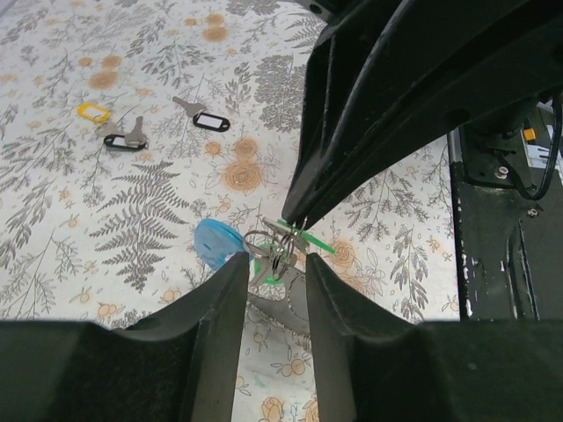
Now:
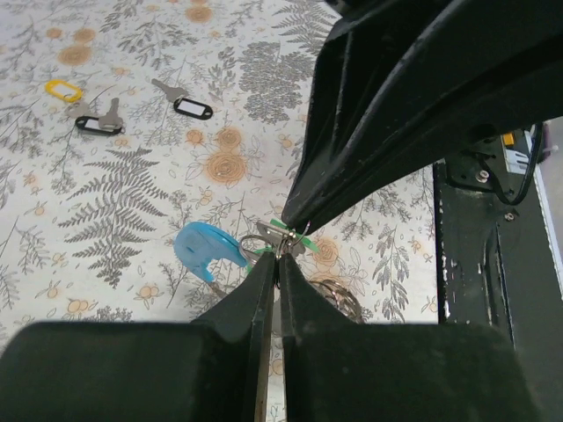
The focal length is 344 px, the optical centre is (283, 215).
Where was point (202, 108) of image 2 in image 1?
[220, 121]
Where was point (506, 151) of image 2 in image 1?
[527, 146]
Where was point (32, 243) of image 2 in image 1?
[67, 253]
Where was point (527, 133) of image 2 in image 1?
[550, 127]
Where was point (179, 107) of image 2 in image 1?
[198, 121]
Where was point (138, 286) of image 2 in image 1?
[162, 290]
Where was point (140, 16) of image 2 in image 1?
[161, 40]
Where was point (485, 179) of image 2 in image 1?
[504, 175]
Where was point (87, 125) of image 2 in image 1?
[114, 142]
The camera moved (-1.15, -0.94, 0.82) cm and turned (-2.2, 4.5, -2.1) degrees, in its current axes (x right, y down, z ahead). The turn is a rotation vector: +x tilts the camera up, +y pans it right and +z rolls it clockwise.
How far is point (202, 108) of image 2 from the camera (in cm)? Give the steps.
In image 1: (220, 121)
Lens distortion: small
Corrected for the turn = (220, 121) rotated by (2.2, -4.5, 2.1) degrees = (195, 102)
Parallax in x = 195 - 202 = -7 px, too small to triangulate
Depth ≈ 40.7 cm
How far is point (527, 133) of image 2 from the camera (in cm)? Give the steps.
In image 1: (550, 127)
Lens distortion: small
Corrected for the turn = (550, 127) rotated by (2.2, -4.5, 2.1) degrees = (514, 127)
Parallax in x = 514 - 527 = -13 px
Pixels from centre = 514 - 283 = 231 px
Depth = (focal length * move right - pixels from centre * move ahead) / parallax = (344 * (-1.15) - 231 * 0.82) / (-13) = (-395.6 - 189.42) / (-13) = -585.02 / (-13) = 45.0 cm
